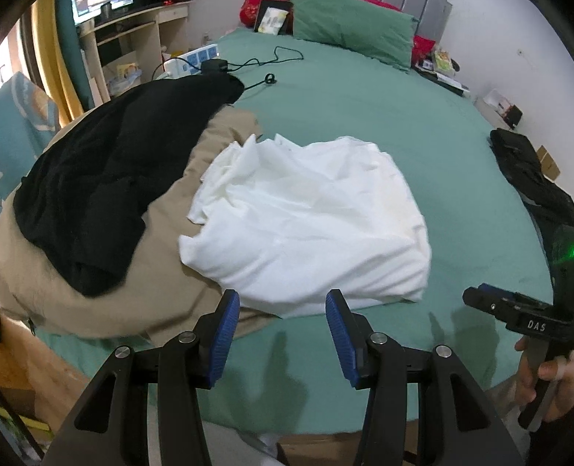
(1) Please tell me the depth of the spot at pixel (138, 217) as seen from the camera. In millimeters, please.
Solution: Approximately 143 millimeters.
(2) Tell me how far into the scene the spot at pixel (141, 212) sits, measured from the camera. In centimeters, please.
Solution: Looks like 15 centimeters.
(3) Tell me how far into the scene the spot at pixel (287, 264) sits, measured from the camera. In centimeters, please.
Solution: 17 centimeters from the camera.
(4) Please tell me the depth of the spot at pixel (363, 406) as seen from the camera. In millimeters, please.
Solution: Estimated at 161 millimeters.
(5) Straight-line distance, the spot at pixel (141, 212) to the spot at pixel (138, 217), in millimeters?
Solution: They're about 8 millimeters apart.
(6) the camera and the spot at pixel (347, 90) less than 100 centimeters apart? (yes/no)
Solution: yes
